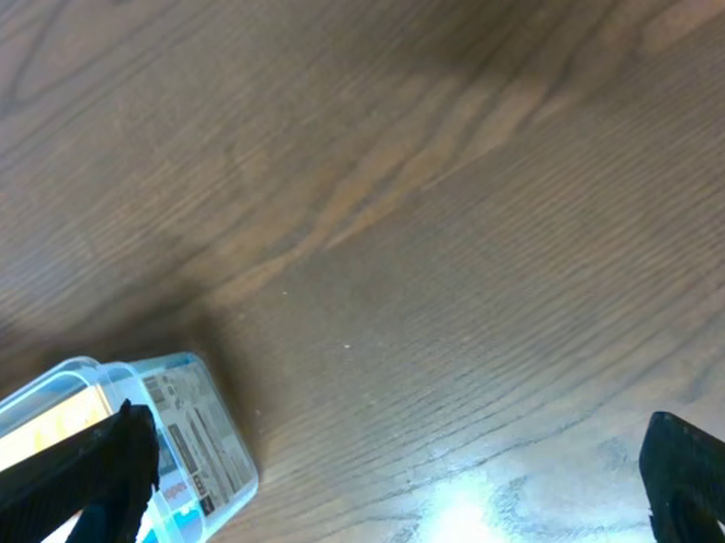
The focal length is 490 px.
Out of pixel 192,459 and pixel 2,337, the one further from the camera is pixel 2,337.
Along the camera's viewing axis, pixel 366,36 is 0.31 m out.
From pixel 277,299 to pixel 443,312 it is 0.11 m.
distance from pixel 366,36 to pixel 2,337 is roughly 0.38 m
Of pixel 126,233 and pixel 169,379, nearest the camera position is pixel 169,379.
